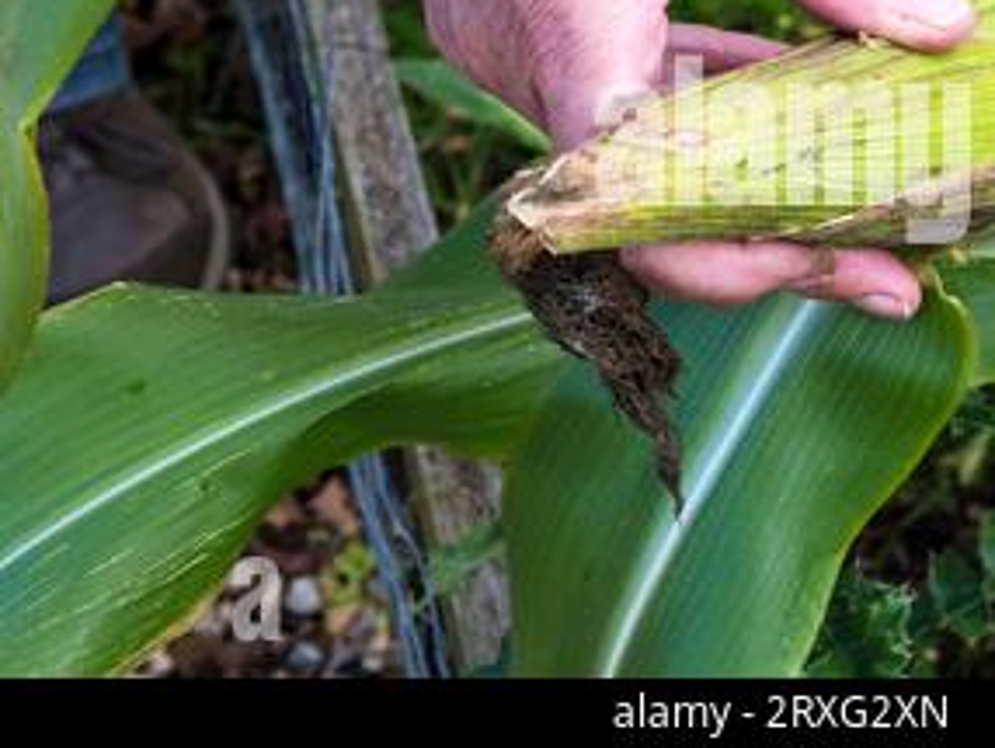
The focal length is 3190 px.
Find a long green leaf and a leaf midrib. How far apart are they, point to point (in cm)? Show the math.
Long green leaf: pixel (746, 492), depth ≈ 95.1 cm
Leaf midrib: pixel (701, 488), depth ≈ 96.0 cm
Difference in the image plane ≈ 1.4 cm
Depth difference = 96.0 - 95.1 = 0.9 cm
Straight-line distance = √(difference in the image plane² + depth difference²) = √(1.4² + 0.9²) = 1.7 cm
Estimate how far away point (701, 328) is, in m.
0.992
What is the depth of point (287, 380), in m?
0.960
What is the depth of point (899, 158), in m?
0.805
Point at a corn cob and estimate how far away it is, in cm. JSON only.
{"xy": [850, 161], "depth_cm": 79.9}
